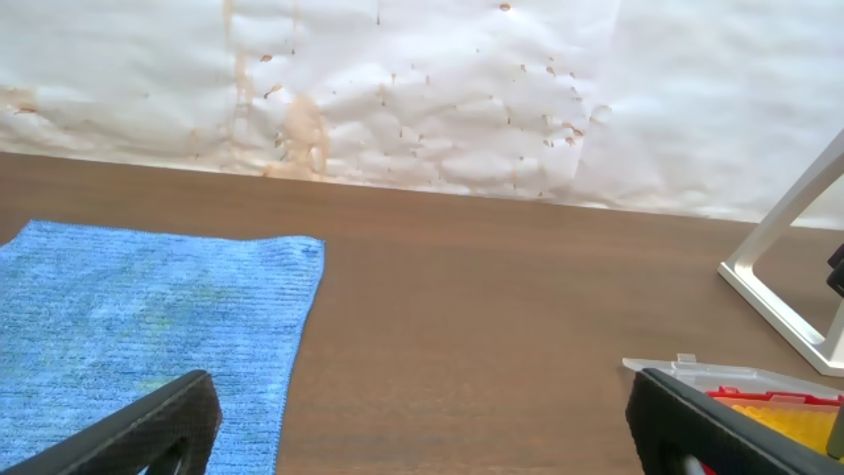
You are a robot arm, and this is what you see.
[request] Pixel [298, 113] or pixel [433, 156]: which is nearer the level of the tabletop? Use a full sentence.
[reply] Of pixel [298, 113] and pixel [433, 156], pixel [433, 156] is lower.
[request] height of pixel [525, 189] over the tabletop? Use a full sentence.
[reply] Relative to the tabletop, the height of pixel [525, 189] is 1.5 centimeters.
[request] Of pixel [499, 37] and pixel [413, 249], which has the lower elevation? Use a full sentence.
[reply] Of pixel [499, 37] and pixel [413, 249], pixel [413, 249] is lower.
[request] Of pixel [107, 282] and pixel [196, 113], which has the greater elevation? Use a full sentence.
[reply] Of pixel [107, 282] and pixel [196, 113], pixel [196, 113] is higher.
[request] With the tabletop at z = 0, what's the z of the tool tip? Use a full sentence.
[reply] The tool tip's height over the tabletop is 17.4 centimeters.
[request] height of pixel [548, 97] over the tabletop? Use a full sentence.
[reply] Pixel [548, 97] is 14.8 centimeters above the tabletop.
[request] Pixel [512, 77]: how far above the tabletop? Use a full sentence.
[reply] Pixel [512, 77] is 16.7 centimeters above the tabletop.
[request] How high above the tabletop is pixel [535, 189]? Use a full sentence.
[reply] Pixel [535, 189] is 1.7 centimeters above the tabletop.
